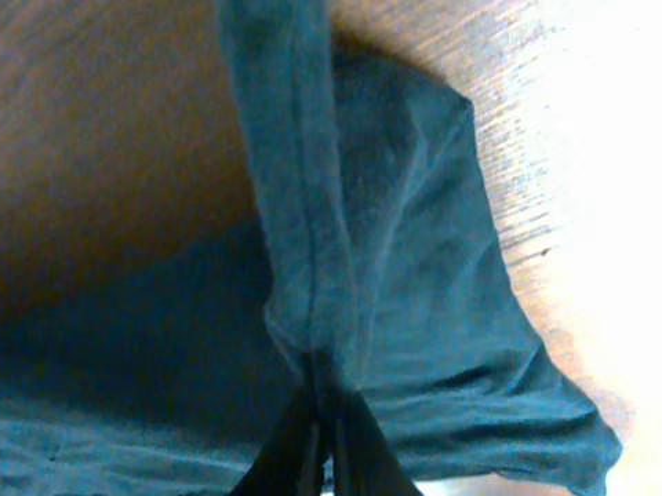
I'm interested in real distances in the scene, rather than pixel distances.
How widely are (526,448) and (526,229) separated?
150 millimetres

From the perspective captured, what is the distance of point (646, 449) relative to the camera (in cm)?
28.2

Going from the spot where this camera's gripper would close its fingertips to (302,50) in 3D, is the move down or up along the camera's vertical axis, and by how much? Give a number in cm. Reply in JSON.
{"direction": "up", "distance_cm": 9.7}

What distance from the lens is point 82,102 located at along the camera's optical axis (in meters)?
0.165

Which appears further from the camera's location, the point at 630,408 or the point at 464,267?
the point at 630,408

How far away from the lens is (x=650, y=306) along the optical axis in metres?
0.205

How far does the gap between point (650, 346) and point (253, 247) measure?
0.201 meters

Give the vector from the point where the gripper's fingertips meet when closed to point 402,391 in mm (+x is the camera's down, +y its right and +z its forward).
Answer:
(44, 40, 149)

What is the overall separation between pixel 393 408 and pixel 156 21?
222 millimetres

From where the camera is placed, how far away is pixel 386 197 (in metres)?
0.152

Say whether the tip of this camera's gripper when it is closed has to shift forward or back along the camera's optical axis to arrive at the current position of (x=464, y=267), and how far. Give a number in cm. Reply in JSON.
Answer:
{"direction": "forward", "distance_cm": 8.9}

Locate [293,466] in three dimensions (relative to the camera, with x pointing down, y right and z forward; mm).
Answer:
(30, -5, 61)

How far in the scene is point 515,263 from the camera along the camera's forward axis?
0.196 meters

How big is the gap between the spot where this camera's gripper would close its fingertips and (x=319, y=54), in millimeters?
106

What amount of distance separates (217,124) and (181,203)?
4.2cm

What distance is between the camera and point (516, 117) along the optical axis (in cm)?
15.6

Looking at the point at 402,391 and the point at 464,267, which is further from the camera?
the point at 402,391

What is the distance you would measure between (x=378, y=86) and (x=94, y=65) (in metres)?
0.100

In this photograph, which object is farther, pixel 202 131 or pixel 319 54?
pixel 202 131

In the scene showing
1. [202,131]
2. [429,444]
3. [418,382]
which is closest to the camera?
[202,131]

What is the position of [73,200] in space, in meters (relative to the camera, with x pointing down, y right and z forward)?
(-0.021, -0.114, 0.195)

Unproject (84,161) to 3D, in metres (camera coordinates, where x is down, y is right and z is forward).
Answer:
(-0.035, -0.101, 0.182)

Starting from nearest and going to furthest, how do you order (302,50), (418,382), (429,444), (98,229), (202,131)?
(302,50) → (202,131) → (98,229) → (418,382) → (429,444)

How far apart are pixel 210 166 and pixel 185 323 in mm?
89

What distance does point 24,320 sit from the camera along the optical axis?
0.249m

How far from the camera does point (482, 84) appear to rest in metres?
0.149

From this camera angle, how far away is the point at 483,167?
16.8 cm
